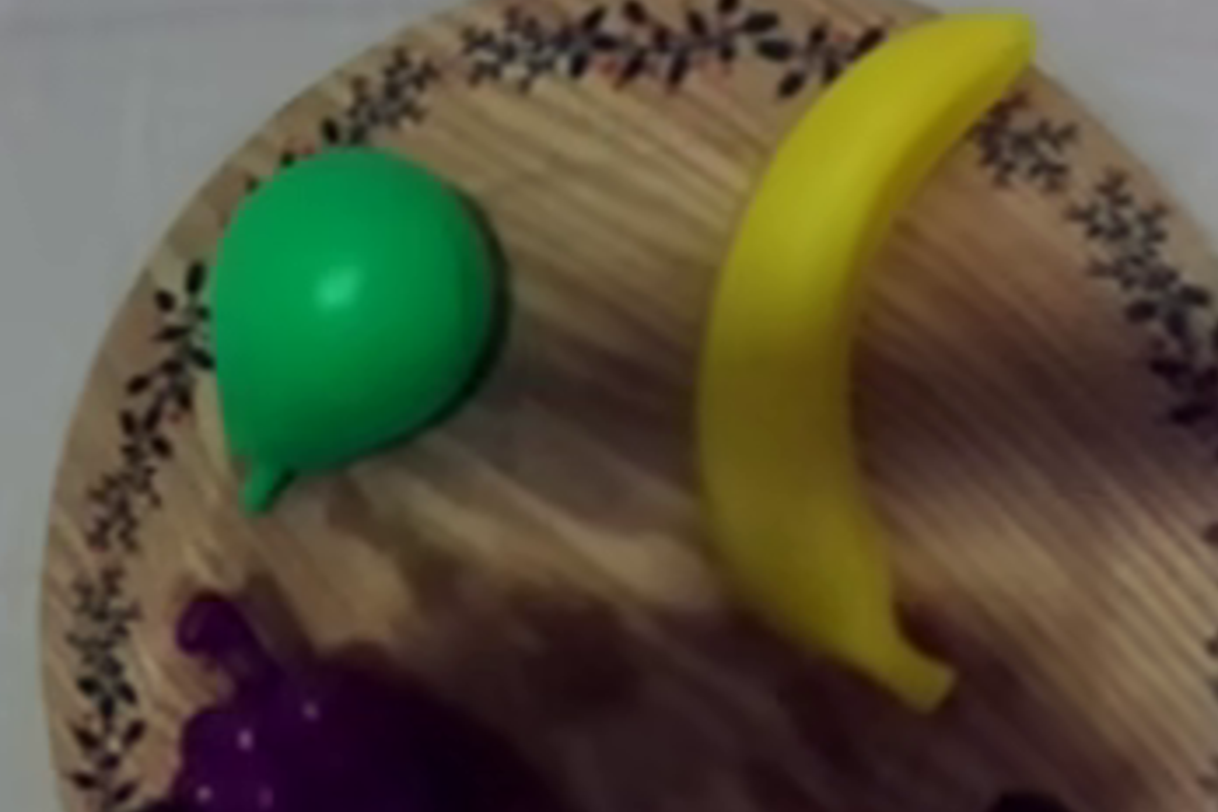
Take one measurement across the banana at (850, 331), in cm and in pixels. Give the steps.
Physical span ≈ 12.5 cm
Opposite edges: (809, 644), (888, 44)
Span in pixels = √((888 − 809)² + (644 − 44)²) = 605 px
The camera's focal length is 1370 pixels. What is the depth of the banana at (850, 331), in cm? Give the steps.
Depth = focal length × physical span / span in pixels = 1370 × 12.5 / 605 = 28.3 cm
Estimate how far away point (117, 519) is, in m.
0.33
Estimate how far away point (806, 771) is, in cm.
29.4
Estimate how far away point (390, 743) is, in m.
0.28
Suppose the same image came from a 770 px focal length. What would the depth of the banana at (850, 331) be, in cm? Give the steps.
Depth = focal length × physical span / span in pixels = 770 × 12.5 / 605 = 15.9 cm
